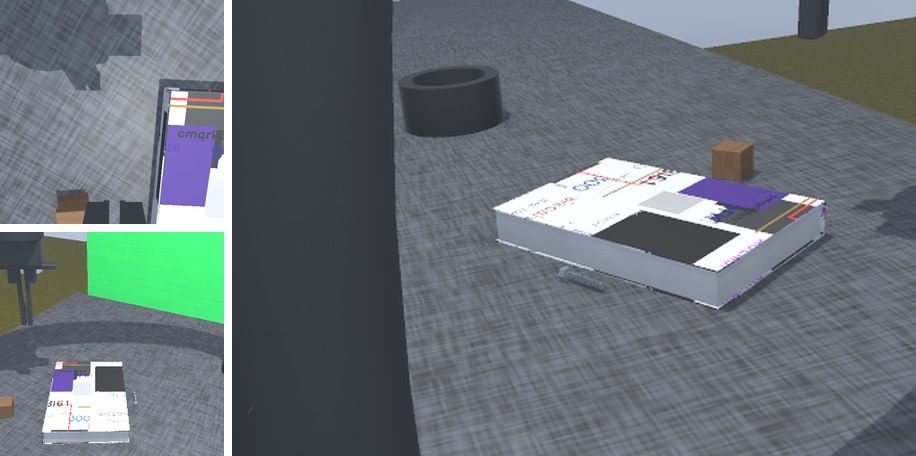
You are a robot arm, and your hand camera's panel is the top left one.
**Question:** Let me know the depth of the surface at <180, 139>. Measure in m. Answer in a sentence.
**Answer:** The z-distance from the camera to the surface at <180, 139> is 0.171 m.

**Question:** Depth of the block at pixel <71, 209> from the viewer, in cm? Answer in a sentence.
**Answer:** The distance between the lens and the block at pixel <71, 209> is 19.0 cm.

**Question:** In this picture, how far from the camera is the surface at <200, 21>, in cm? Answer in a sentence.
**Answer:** In this image, the depth of the surface at <200, 21> is roughly 17.6 cm.

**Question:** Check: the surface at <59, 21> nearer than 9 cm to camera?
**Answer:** no

